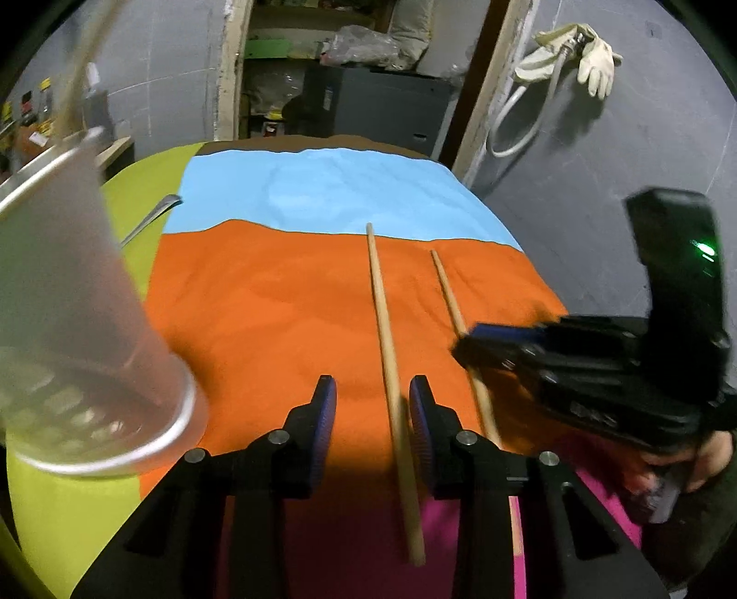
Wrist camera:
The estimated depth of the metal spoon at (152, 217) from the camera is 17 cm.
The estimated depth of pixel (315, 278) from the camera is 18 cm.
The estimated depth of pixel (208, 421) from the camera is 11 cm.
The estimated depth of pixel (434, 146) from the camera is 108 cm.
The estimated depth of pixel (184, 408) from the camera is 10 cm.
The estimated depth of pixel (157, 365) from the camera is 8 cm.
